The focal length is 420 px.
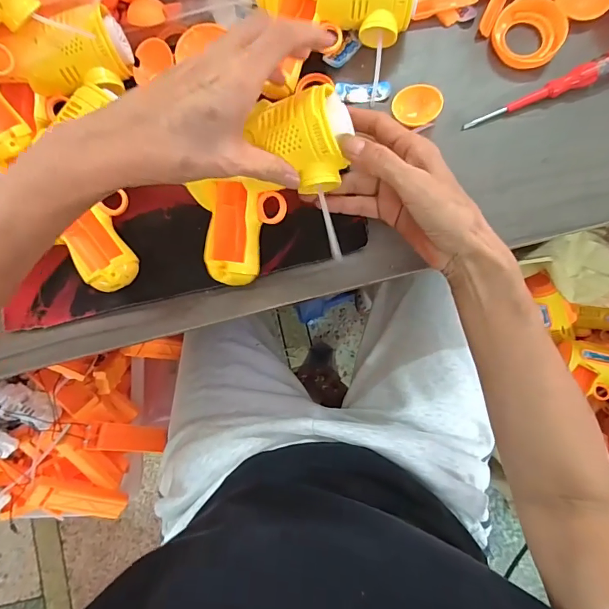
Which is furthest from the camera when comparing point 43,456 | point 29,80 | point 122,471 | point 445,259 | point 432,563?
point 122,471

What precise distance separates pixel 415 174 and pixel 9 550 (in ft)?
4.270

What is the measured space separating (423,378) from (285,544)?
0.786 feet

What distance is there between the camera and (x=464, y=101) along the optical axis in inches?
14.17

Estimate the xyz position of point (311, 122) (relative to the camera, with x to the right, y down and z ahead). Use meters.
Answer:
(0.004, -0.120, 0.270)

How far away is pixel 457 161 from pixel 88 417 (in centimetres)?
50.3

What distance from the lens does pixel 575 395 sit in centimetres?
28.3

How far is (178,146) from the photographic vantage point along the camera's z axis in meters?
0.226

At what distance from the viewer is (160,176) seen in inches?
9.10

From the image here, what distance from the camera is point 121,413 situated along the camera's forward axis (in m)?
0.546

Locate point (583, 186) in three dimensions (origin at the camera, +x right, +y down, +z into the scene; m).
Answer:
(0.240, -0.102, 0.351)

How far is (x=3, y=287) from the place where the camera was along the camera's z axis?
0.760 ft

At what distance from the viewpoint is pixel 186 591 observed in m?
0.213

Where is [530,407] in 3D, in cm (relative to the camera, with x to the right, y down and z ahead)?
(16.0, 7.2, 29.4)

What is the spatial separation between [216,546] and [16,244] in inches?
7.90

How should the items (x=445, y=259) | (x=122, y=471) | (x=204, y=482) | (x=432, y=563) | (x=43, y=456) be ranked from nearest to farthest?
(x=432, y=563) < (x=445, y=259) < (x=204, y=482) < (x=43, y=456) < (x=122, y=471)

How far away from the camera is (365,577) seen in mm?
239

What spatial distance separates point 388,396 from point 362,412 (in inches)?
1.32

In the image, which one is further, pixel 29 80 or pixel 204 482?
pixel 204 482

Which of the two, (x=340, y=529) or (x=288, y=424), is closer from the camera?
(x=340, y=529)

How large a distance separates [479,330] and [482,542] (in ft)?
0.847

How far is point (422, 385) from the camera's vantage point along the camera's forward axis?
44.3cm

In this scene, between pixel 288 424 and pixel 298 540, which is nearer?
pixel 298 540
